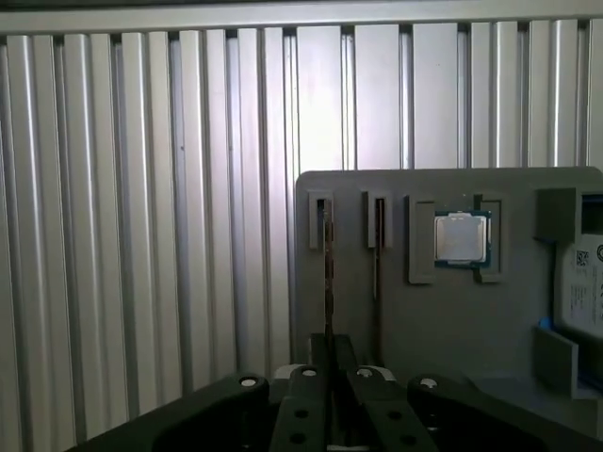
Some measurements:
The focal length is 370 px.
Q1. depth of the spot at (502,179)
A1. Roughly 24.4 cm.

Q2. depth of the spot at (543,148)
A2. Roughly 25.1 cm.

Q3. depth of the spot at (57,374)
A3. Roughly 26.6 cm.

Q4. depth of the spot at (552,227)
A4. Roughly 22.9 cm.

